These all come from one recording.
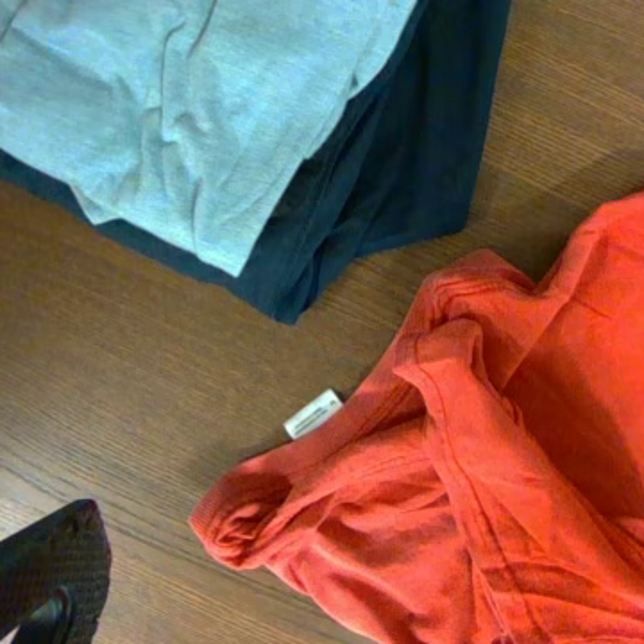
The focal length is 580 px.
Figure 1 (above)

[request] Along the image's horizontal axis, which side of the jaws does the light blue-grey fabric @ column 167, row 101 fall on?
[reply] left
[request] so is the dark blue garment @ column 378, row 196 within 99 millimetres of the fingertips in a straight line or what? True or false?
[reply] False
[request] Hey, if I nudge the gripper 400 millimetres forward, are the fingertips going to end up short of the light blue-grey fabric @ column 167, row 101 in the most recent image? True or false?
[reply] False
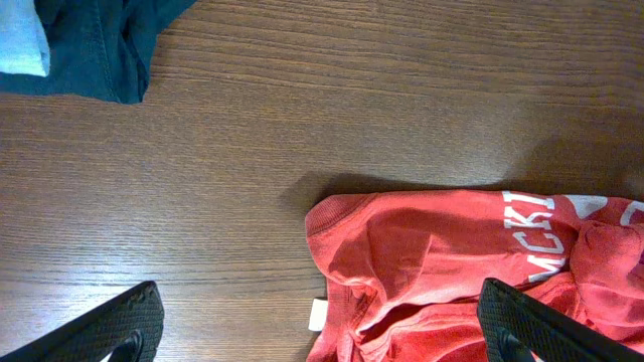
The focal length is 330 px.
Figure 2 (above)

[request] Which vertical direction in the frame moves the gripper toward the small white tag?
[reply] down
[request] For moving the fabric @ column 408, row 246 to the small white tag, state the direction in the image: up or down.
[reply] down
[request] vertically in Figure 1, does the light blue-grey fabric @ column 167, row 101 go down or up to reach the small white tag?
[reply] down
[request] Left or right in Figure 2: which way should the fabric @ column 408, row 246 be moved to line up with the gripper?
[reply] left
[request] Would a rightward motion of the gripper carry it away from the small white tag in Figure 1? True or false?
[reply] True
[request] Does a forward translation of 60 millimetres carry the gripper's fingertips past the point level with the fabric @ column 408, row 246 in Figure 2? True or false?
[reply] False
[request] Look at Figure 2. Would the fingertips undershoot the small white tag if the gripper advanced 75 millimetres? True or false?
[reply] True
